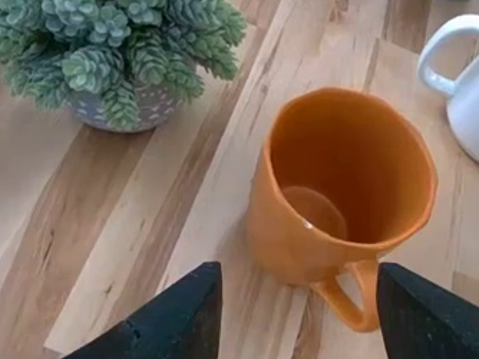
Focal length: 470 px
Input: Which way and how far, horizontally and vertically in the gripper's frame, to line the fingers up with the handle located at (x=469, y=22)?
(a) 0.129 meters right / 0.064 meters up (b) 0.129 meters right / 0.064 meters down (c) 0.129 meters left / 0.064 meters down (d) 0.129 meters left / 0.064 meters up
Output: (a) 0.129 meters right / 0.064 meters up
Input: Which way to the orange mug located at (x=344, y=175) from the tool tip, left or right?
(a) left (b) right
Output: (b) right
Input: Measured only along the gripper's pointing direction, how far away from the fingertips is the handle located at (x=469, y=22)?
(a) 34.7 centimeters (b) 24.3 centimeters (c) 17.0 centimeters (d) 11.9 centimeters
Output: (b) 24.3 centimeters
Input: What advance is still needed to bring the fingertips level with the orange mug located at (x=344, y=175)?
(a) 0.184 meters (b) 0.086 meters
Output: (a) 0.184 meters
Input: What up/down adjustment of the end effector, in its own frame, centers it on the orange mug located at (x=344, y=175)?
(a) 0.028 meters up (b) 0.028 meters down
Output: (b) 0.028 meters down
